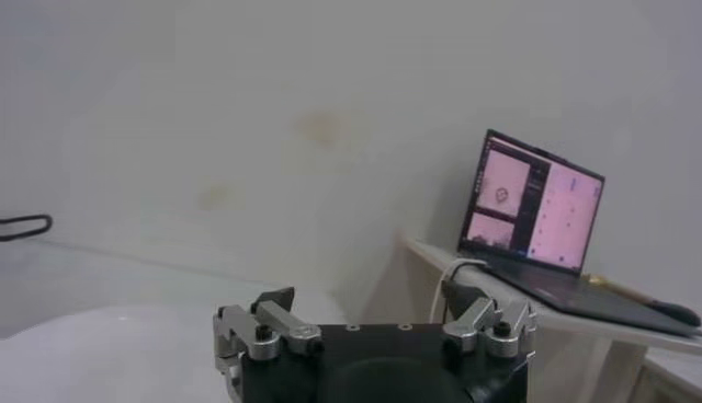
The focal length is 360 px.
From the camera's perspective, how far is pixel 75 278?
512 millimetres

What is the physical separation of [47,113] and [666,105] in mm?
1370

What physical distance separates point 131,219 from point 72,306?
0.219 m

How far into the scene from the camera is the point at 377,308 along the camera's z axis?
802 mm

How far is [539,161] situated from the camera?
775 mm

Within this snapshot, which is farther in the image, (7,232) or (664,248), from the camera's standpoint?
(664,248)

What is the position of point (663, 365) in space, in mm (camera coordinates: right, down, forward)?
(861, 438, 997)

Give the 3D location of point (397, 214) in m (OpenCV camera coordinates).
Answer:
(0.094, 0.013, 0.782)

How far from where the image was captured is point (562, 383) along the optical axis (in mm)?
939

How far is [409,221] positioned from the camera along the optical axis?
0.793 m

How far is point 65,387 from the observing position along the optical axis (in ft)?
1.030

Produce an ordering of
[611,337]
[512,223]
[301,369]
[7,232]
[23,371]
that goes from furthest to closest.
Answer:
1. [512,223]
2. [7,232]
3. [611,337]
4. [23,371]
5. [301,369]

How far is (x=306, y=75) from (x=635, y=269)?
101.6cm

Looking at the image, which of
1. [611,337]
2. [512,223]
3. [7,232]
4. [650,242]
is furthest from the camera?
[650,242]

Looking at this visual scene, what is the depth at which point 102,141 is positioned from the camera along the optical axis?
1.986 feet

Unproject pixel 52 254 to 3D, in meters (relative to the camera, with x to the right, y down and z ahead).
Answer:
(-0.474, 0.073, 0.561)

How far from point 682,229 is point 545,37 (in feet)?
2.303

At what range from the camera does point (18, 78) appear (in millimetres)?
565

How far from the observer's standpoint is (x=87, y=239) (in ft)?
2.025

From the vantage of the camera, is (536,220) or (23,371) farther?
(536,220)

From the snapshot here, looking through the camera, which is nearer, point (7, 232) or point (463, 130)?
point (7, 232)

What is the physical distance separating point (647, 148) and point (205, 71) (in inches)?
42.74

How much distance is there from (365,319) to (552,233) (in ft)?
1.499
